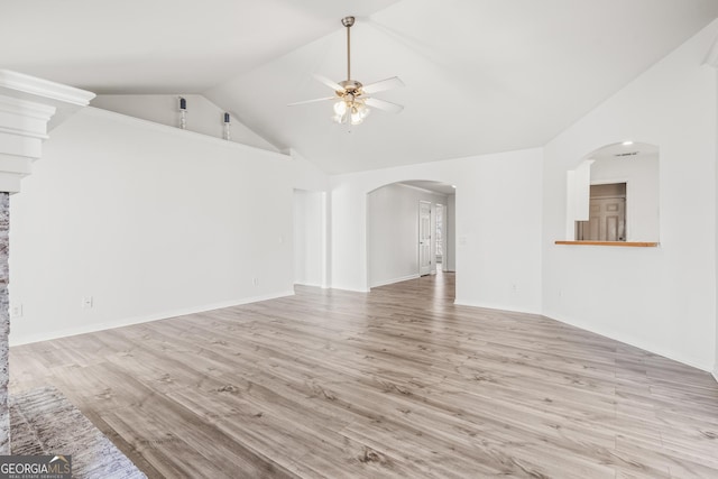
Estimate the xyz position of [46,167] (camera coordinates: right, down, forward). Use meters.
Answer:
(-3.36, -0.77, 3.79)

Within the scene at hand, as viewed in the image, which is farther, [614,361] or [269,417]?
[614,361]

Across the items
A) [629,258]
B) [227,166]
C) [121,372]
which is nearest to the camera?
[121,372]

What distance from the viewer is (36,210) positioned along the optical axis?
374cm

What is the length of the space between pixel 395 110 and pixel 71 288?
4084mm

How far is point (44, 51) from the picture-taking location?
252cm

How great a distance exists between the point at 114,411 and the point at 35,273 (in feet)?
8.21

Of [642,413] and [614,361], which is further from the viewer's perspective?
[614,361]

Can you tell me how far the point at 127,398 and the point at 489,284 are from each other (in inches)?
190

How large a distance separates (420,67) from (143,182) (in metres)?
3.75

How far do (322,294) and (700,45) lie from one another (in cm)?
584

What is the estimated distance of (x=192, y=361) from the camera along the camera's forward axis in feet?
10.4

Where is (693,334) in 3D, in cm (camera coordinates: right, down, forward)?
(287, 82, 303)

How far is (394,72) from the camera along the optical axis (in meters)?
4.16

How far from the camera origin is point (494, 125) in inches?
187

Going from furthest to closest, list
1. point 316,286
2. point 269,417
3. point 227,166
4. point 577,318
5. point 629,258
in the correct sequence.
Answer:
point 316,286 > point 227,166 > point 577,318 > point 629,258 > point 269,417

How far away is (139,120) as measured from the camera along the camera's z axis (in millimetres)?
4535

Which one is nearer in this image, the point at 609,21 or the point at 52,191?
the point at 609,21

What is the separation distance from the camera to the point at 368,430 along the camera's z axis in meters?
2.06

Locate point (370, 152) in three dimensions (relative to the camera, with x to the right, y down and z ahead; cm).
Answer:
(21, -154, 622)

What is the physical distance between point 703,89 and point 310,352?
411 cm

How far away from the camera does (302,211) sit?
8258 mm

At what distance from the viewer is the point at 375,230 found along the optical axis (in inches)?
307
